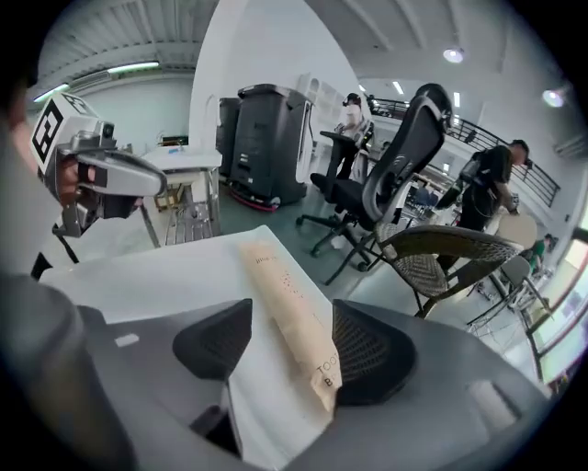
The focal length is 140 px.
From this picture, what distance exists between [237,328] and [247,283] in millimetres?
76

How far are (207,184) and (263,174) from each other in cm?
63.2

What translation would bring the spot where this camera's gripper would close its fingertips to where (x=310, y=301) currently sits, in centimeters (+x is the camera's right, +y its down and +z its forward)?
(2.7, 1.8, 2.6)

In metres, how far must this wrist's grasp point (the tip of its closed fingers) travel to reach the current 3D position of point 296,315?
0.030

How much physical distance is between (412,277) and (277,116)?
118.7cm

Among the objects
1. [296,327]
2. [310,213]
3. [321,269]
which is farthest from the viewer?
[310,213]

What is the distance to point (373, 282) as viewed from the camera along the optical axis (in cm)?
80.1

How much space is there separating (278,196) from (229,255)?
1103mm

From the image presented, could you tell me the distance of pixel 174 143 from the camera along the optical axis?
1.461 metres

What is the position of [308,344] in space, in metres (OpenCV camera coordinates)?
(0.015, 0.095, 0.098)

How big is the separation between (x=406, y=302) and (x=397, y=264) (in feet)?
2.141

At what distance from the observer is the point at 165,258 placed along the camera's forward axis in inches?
5.32

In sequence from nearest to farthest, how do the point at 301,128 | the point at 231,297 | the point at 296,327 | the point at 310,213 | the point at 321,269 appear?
the point at 296,327
the point at 231,297
the point at 321,269
the point at 301,128
the point at 310,213

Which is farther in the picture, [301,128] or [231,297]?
[301,128]

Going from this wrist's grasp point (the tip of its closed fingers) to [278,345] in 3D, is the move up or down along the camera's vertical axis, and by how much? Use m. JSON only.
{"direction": "down", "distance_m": 0.048}

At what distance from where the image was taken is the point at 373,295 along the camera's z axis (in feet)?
2.361

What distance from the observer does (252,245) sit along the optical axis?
18.7 centimetres

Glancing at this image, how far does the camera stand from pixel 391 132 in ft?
11.981

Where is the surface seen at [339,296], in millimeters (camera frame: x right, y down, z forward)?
(261, 346, 677)

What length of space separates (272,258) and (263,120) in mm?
1119

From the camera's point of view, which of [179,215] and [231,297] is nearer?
[231,297]

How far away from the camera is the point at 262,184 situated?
3.594 feet

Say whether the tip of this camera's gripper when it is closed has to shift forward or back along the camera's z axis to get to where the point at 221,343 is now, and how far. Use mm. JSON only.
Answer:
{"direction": "back", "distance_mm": 47}

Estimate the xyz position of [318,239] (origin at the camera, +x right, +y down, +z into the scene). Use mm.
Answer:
(213, 60, 1049)

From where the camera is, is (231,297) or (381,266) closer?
(231,297)

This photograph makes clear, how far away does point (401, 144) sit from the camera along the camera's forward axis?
1.405ft

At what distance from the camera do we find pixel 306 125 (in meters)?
1.024
